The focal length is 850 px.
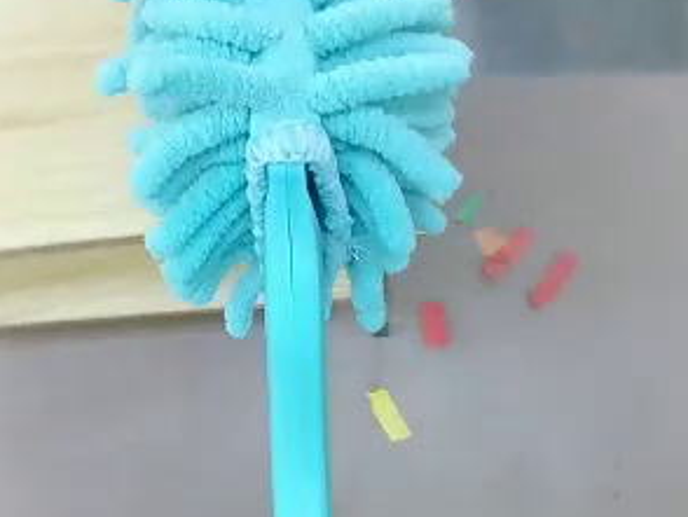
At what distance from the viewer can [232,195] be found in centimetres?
14.7

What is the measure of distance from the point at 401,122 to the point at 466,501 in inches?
20.01

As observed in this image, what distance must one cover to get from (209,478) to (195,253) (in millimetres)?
520

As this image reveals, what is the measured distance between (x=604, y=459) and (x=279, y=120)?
0.53 meters

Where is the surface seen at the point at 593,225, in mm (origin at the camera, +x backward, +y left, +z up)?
(-634, -190, 28)

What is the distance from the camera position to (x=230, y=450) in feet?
2.09

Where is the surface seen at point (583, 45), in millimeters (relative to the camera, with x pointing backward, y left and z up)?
(-1556, -458, 408)

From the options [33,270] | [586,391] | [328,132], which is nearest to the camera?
[328,132]

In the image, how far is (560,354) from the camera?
619 mm

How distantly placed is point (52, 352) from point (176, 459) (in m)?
0.14

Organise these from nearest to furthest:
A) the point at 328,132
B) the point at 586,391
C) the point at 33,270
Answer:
the point at 328,132 < the point at 33,270 < the point at 586,391

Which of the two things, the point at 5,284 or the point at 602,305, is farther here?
the point at 602,305

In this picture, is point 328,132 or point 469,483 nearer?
point 328,132

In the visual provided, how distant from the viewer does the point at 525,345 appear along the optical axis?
62.4 centimetres

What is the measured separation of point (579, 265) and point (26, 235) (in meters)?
0.43

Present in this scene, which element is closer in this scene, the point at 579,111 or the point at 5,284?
the point at 5,284

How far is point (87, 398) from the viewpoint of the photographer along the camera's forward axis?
2.170ft

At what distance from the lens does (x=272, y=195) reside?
5.40 inches

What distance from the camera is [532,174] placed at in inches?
25.54

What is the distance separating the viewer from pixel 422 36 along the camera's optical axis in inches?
5.77

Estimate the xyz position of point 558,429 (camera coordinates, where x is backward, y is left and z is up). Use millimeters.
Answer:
(-609, -160, -122)

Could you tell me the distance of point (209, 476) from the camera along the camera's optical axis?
2.085 ft

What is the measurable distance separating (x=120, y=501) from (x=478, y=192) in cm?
37.1
